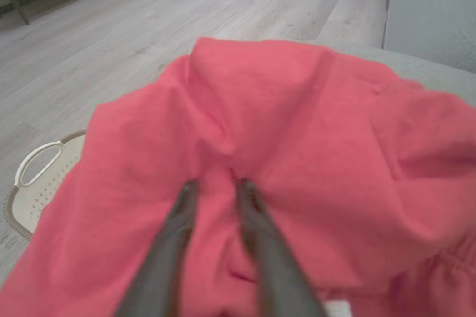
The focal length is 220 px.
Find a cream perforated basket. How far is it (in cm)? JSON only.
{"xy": [36, 184], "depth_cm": 43.5}
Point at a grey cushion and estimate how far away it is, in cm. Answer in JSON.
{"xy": [449, 77], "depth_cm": 20.2}
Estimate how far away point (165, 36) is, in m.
1.052
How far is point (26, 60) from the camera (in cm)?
97.3
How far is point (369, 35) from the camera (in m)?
1.033
